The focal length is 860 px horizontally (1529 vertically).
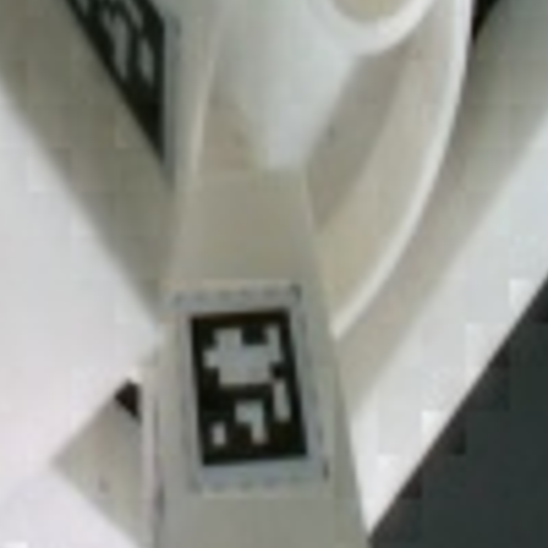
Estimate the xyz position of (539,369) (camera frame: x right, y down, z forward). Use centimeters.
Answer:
(7.8, 1.6, 27.1)

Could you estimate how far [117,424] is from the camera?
9.17 inches

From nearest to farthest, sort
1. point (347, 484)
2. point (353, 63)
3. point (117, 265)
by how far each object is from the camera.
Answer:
point (117, 265) < point (347, 484) < point (353, 63)

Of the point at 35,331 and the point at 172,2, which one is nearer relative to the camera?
the point at 35,331

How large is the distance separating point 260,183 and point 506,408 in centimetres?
11.8

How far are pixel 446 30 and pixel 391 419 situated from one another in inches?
2.30

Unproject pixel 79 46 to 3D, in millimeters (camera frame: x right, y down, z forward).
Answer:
(-24, -16, 104)

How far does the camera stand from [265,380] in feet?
0.55

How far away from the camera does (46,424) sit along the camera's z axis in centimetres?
10.4

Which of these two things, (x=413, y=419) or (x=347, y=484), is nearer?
(x=347, y=484)

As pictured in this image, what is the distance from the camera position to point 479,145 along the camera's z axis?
8.36 inches

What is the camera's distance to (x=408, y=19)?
184mm

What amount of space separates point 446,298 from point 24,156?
13.9 centimetres

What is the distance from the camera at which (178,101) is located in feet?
0.41

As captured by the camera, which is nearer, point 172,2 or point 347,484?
point 172,2

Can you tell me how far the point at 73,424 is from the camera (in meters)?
0.10

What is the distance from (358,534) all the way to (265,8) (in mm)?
77

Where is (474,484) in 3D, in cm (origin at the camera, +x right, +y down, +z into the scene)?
(6.2, 3.7, 28.1)

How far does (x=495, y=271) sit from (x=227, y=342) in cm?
7.5

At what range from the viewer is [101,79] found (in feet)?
0.35

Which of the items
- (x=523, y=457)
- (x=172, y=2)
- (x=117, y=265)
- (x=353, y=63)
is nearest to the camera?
(x=117, y=265)

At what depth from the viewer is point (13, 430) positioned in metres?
0.10
